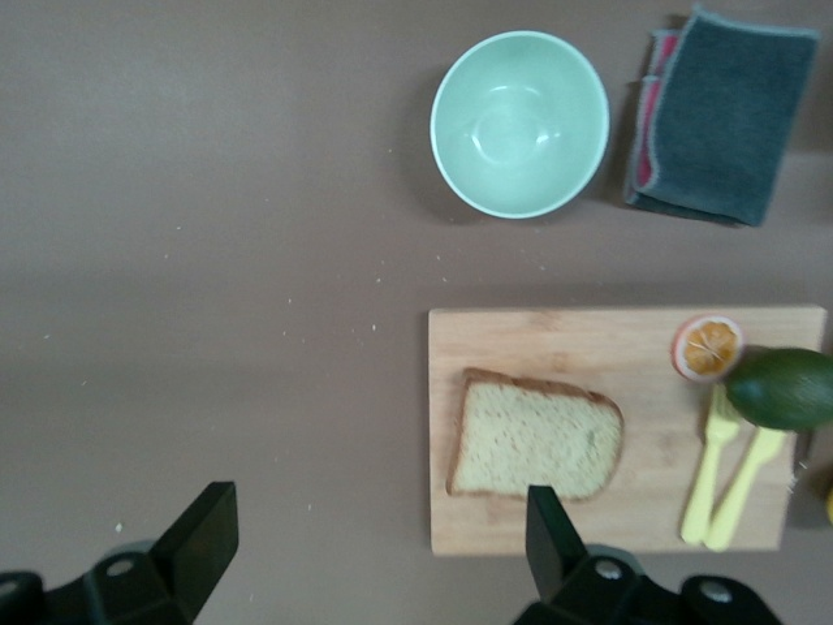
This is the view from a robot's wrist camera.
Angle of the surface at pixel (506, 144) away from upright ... 85 degrees
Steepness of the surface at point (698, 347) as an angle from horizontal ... 3 degrees
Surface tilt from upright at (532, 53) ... 35 degrees
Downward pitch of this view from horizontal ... 75 degrees
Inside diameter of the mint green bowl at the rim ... 111 mm
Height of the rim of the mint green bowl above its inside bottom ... 43 mm
